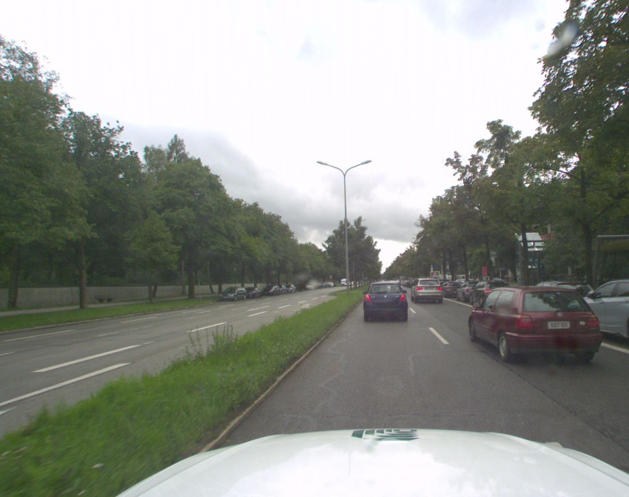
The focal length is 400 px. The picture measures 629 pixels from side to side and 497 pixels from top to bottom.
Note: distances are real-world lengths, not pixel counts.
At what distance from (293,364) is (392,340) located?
12.2ft

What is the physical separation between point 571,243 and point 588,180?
2793cm

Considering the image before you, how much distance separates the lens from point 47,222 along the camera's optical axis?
75.0 ft

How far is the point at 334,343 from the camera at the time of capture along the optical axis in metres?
9.38

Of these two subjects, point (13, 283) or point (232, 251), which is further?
point (232, 251)

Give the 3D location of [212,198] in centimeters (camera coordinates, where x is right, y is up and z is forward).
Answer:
(-959, 472, 4202)

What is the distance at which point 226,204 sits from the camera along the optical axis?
41.8 m

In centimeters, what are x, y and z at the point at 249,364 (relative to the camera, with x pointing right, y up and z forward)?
(-85, -160, 566)

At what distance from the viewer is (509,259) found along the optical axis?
70869 millimetres

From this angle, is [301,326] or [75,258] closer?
[301,326]

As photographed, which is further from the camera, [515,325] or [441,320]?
[441,320]

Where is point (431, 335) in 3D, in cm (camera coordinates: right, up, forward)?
(316, -231, 1021)

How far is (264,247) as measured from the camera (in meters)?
53.0

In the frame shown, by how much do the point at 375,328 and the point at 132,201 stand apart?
68.7 feet

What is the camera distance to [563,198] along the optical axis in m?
15.1

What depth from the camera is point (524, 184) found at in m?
17.2

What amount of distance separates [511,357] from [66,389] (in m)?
7.09

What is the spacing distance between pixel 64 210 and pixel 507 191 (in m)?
23.4

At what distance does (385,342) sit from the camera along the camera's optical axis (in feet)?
30.7

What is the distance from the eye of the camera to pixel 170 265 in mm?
36252

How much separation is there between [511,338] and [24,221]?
66.7ft

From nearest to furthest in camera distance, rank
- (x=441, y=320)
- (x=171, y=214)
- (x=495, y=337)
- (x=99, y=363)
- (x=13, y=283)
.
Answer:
1. (x=495, y=337)
2. (x=99, y=363)
3. (x=441, y=320)
4. (x=13, y=283)
5. (x=171, y=214)

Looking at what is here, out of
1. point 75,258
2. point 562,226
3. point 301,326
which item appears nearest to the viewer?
point 301,326
